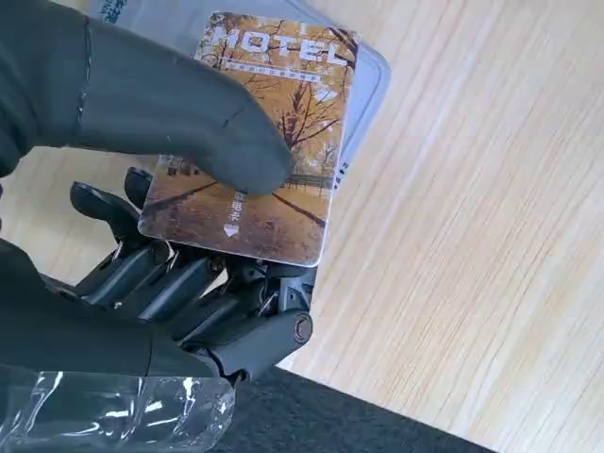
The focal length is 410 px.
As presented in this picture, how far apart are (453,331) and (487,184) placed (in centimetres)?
9.2

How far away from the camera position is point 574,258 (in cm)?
27.3

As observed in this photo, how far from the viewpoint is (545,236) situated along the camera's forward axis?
262 mm

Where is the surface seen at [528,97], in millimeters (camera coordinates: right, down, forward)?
(126, -72, 235)

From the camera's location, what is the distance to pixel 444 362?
26.0cm

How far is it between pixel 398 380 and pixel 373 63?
18.2 centimetres

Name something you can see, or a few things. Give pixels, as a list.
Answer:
- card (276, 225)

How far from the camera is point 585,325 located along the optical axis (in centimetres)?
28.8

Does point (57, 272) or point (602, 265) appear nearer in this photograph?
point (57, 272)

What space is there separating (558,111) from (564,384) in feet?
0.617

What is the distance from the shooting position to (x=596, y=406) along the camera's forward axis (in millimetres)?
306

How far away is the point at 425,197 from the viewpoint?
0.233 meters

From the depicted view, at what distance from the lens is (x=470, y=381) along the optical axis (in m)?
0.269

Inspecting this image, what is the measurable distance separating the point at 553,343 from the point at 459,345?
75 mm

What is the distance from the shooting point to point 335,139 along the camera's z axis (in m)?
0.121

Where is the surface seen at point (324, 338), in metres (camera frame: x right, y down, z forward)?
(0.012, 0.062, 0.228)

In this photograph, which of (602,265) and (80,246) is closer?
(80,246)
